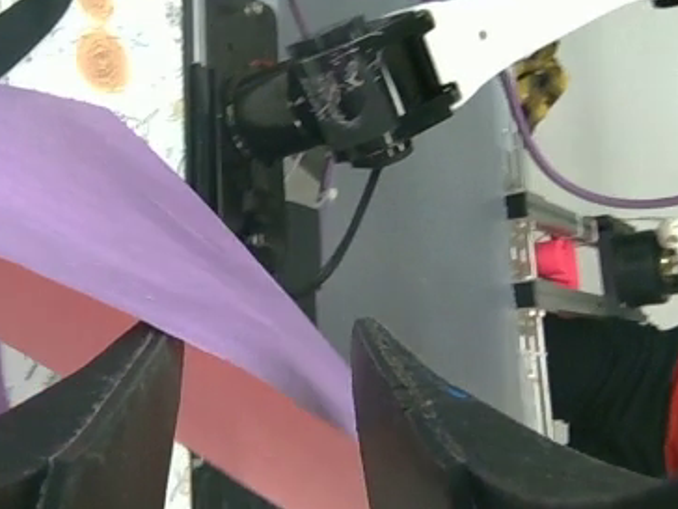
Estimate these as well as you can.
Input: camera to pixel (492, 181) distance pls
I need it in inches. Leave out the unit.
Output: 34.1
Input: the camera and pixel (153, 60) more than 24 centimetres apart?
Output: Yes.
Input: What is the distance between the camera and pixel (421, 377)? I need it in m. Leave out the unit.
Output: 0.107
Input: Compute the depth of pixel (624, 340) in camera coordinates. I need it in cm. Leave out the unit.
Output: 123.5
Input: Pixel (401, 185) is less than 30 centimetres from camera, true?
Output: No.
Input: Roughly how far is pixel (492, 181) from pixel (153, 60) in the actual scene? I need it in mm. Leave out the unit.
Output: 508
